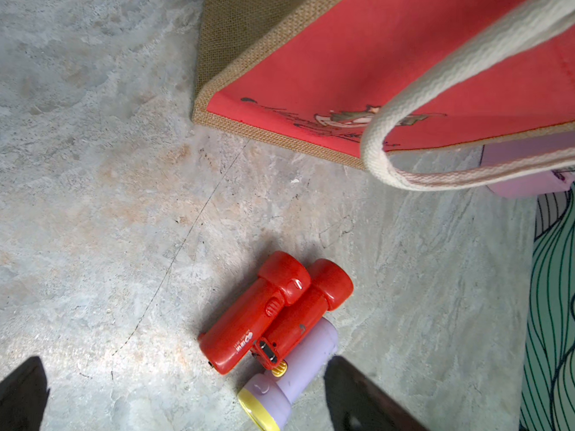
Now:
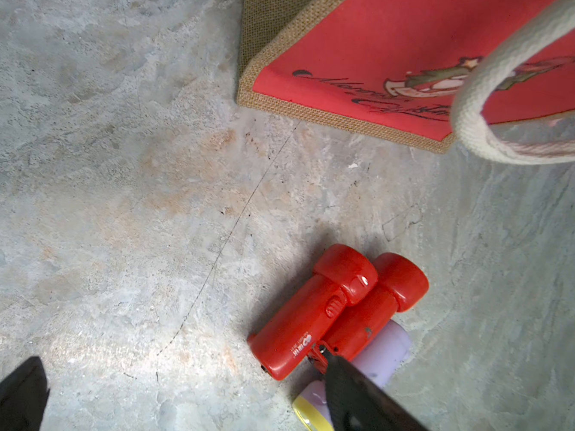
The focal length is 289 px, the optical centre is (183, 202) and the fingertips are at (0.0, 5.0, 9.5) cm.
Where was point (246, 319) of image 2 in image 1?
[197, 320]
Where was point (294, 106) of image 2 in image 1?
[244, 126]
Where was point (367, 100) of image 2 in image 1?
[305, 126]
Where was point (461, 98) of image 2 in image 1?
[365, 139]
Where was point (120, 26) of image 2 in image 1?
[83, 43]
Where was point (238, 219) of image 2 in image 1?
[192, 228]
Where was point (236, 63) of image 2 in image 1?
[192, 84]
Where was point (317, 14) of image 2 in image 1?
[256, 56]
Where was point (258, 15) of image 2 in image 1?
[212, 43]
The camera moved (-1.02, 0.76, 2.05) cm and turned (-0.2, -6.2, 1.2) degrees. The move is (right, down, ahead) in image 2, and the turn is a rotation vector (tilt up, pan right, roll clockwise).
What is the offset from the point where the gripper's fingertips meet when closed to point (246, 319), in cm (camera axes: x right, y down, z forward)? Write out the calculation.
Match in image 1: (197, 320)
Lens distortion: small
Without the rotation = (197, 320) rotated by (0.2, 6.2, -1.2) degrees = (231, 320)
Shift in x = 231 - 246 = -15 px
Pixels from centre = 231 - 183 = 48 px
Depth = (focal length × move right - pixels from centre × move ahead) / shift = (289 × (-1.02) - 48 × 2.05) / (-15) = (-294.78 - 98.4) / (-15) = -393.18 / (-15) = 26.2 cm
Right of the camera ≈ 5.7 cm
Down from the camera ≈ 10.0 cm
Offset = (right, down, depth) - fingertips = (5.7, 10.0, 26.2) - (0.0, 5.0, 9.5) = (5.7, 5.0, 16.7) cm
Is that point where the fingertips would close? no
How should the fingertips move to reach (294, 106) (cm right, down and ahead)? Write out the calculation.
Match in image 1: (244, 126)
Lens distortion: small
Without the rotation = (244, 126) rotated by (0.2, 6.2, -1.2) degrees = (276, 121)
Shift in x = 276 - 294 = -18 px
Pixels from centre = 276 - 183 = 93 px
Depth = (focal length × move right - pixels from centre × move ahead) / shift = (289 × (-1.02) - 93 × 2.05) / (-18) = (-294.78 - 190.65) / (-18) = -485.43 / (-18) = 27.0 cm
Right of the camera ≈ 10.4 cm
Down from the camera ≈ -8.5 cm
Offset = (right, down, depth) - fingertips = (10.4, -8.5, 27.0) - (0.0, 5.0, 9.5) = (10.4, -13.5, 17.5) cm
Is that point where the fingertips would close? no
